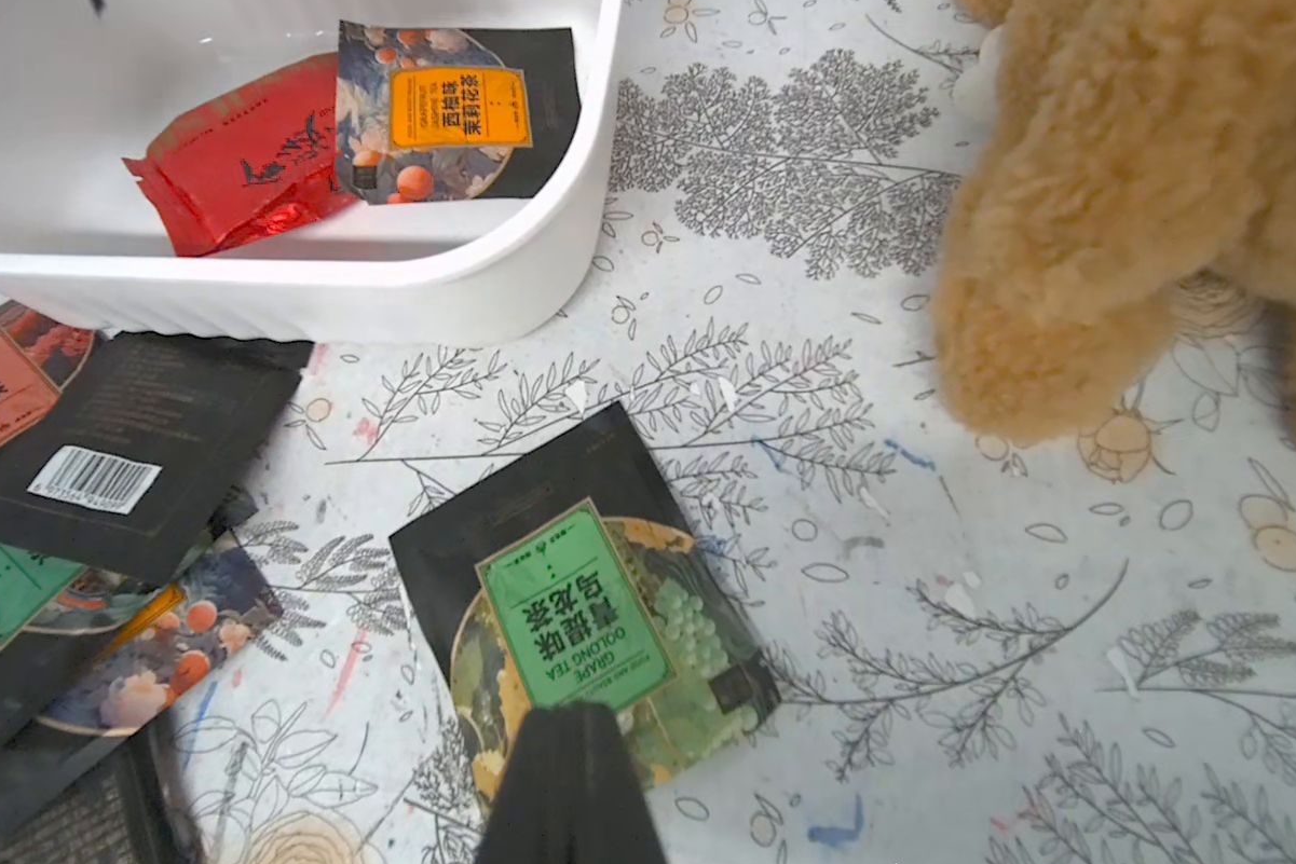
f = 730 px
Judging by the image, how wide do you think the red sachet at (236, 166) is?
About 6.7 centimetres across.
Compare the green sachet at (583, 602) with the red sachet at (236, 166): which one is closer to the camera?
Should be the green sachet.
